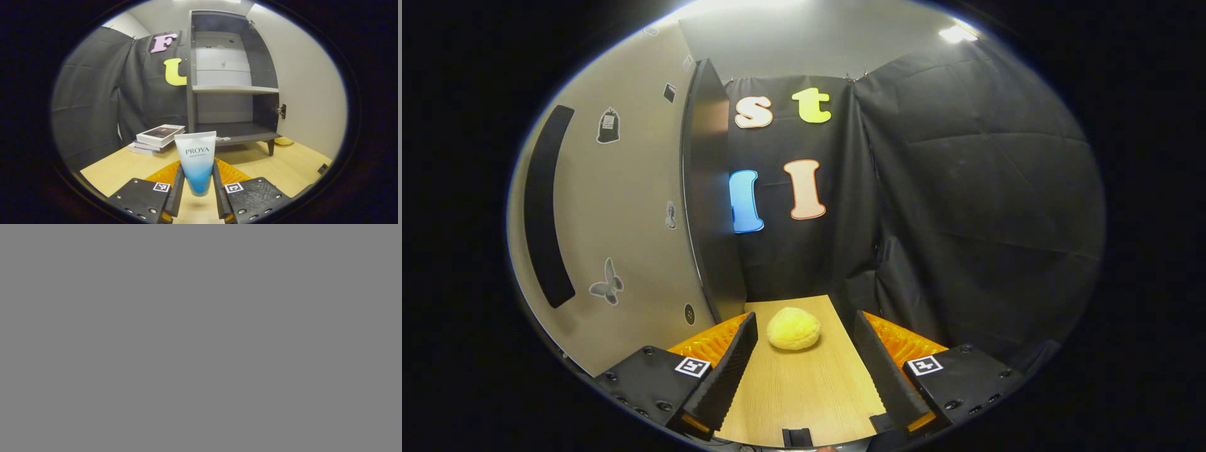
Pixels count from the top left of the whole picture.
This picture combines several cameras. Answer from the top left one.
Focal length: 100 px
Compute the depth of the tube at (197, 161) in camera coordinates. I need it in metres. 0.106 m.
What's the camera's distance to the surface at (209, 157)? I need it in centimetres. 11.0 cm.
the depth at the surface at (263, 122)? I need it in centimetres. 44.5 cm.
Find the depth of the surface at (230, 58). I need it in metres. 0.566 m.
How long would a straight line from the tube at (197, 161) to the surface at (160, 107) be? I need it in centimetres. 80.7 cm.
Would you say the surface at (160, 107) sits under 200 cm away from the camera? Yes.
